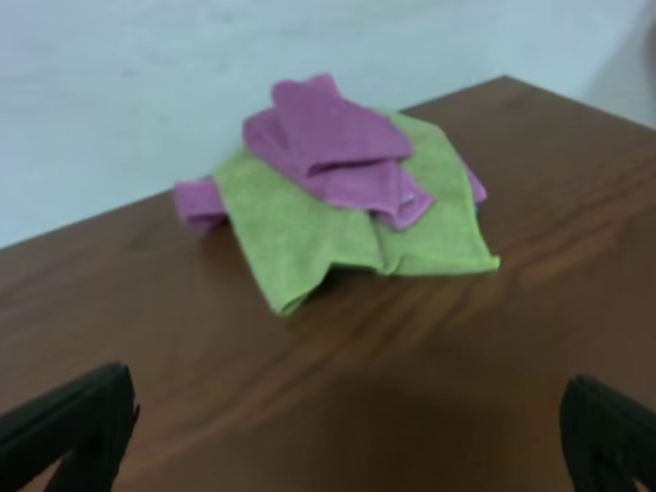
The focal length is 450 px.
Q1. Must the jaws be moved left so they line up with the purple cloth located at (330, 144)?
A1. Yes

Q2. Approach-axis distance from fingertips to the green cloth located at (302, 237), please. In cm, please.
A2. 25.8 cm.

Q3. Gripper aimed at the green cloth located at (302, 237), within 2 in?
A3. No

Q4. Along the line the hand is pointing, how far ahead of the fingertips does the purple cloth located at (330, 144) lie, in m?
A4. 0.298 m from the fingertips.

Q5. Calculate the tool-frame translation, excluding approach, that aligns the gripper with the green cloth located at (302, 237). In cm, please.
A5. Move the gripper 3.7 cm to the left and 7.4 cm down.

